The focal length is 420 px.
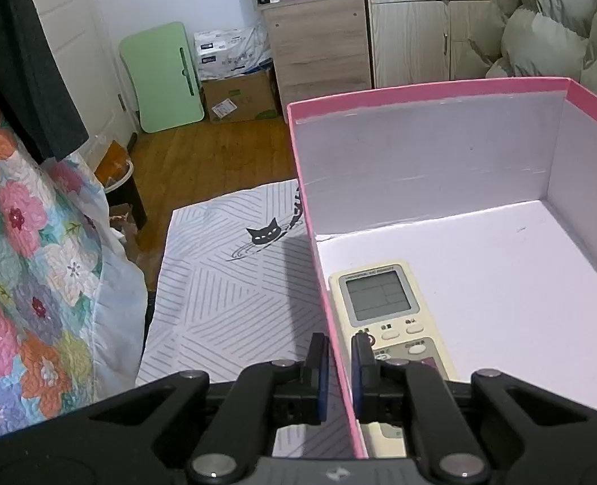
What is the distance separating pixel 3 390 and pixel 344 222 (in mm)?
685

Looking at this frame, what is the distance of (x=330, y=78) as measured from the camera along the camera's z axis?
75.36 inches

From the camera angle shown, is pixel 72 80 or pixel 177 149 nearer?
pixel 72 80

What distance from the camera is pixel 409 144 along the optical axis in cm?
26.7

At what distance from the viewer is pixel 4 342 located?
589mm

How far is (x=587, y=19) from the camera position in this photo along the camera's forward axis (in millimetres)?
672

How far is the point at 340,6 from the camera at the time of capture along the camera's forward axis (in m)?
1.677

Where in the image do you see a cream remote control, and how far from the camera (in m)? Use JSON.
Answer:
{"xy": [379, 303], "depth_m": 0.240}

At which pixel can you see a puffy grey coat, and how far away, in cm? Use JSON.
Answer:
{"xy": [585, 8], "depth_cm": 66.1}

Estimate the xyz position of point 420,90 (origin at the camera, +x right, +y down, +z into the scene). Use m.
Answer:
(0.074, -0.095, 0.243)

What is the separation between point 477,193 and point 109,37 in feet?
7.649

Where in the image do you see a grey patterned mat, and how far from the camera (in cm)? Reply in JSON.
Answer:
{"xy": [229, 292], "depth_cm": 28.9}

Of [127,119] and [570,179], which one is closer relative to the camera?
[570,179]

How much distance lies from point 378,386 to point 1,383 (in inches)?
30.01

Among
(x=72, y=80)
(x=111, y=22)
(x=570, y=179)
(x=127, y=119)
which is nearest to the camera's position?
(x=570, y=179)

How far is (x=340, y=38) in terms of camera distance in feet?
5.837

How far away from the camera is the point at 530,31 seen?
812mm

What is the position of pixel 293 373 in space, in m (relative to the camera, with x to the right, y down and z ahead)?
(-0.001, 0.032, 0.099)

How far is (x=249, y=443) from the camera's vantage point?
66 millimetres

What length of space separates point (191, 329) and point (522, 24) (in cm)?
104.1
